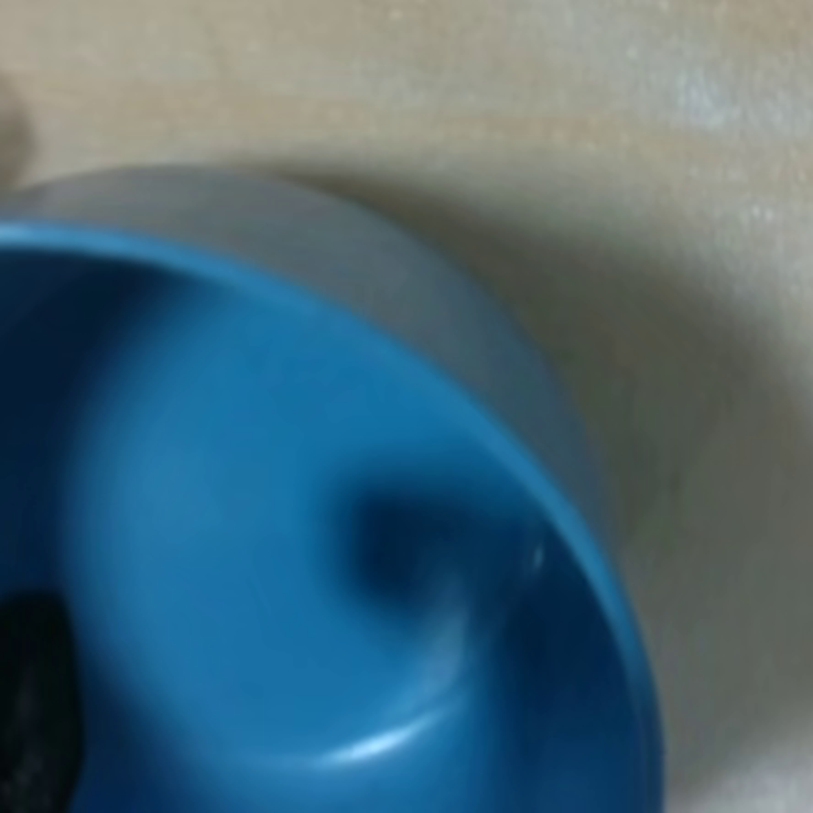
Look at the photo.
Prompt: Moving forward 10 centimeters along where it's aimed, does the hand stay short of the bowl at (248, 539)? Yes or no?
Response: no

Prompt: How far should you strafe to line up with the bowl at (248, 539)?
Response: Probably 3.5 centimeters left.

